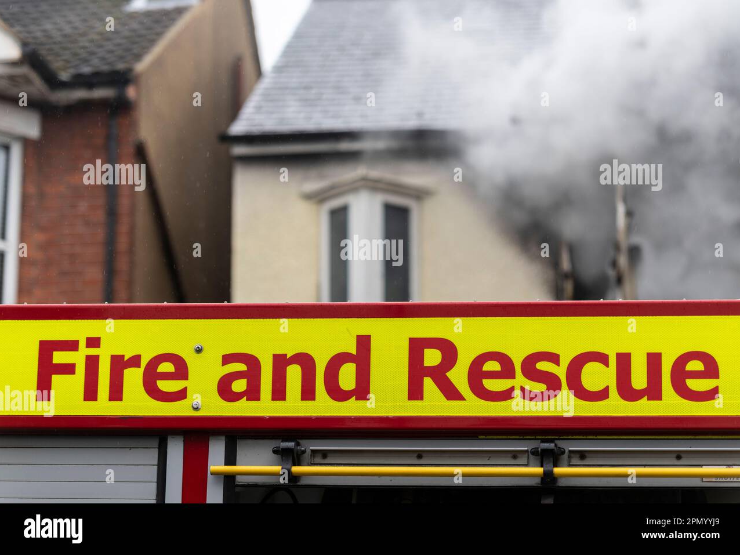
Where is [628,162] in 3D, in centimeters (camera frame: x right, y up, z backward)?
(291, 129, -1049)

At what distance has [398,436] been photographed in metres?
3.76

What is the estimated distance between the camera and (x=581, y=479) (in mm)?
3694

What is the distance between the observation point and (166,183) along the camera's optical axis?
1158cm

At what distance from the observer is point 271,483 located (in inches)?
150

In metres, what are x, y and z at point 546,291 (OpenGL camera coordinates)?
(2.01, -0.16, -10.61)

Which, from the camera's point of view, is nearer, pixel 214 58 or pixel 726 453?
pixel 726 453

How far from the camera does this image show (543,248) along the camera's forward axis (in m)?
10.7

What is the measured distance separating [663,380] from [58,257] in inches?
316

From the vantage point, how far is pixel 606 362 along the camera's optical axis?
12.1 feet

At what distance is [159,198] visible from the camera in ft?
37.0

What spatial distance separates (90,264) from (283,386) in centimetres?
697

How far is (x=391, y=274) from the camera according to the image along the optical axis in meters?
10.8

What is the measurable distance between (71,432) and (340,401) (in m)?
1.13

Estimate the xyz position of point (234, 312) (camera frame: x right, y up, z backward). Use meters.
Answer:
(-0.56, -0.15, -3.84)

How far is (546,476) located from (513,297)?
7097mm

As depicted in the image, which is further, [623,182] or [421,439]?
[623,182]

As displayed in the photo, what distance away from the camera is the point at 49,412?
12.6 feet

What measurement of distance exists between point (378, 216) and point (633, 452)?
739cm

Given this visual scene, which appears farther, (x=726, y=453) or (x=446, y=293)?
(x=446, y=293)

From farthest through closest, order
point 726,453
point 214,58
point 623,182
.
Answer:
point 214,58
point 623,182
point 726,453

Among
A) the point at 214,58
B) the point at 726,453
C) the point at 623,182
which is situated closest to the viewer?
the point at 726,453

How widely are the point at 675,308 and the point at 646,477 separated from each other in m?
0.68
